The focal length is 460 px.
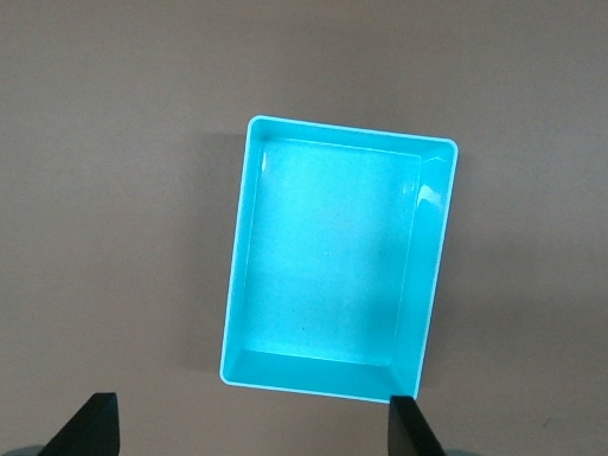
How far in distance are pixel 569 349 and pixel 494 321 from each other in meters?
0.118

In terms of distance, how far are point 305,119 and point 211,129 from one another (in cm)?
12.7

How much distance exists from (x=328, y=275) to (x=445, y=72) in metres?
0.313

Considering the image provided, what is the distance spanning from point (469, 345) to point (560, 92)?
365mm

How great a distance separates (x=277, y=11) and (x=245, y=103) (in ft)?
0.415

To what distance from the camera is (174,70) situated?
0.612 m

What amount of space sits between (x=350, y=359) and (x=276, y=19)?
47.5cm

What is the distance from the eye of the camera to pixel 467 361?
660 mm

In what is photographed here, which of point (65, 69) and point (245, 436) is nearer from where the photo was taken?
point (65, 69)

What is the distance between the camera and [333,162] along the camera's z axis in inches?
24.83

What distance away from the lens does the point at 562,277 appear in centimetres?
65.6

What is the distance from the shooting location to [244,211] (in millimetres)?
558

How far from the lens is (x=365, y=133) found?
0.542 metres

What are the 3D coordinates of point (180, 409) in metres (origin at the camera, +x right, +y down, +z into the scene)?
(-0.179, 0.263, 0.647)

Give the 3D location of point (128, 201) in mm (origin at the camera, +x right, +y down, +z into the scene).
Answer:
(-242, -36, 622)

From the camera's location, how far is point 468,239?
0.646 meters

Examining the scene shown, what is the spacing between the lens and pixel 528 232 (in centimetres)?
64.9

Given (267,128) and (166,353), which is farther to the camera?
(166,353)

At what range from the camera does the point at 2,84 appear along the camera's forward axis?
1.979 feet

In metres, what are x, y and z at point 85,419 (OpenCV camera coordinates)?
(-0.063, 0.056, 0.127)
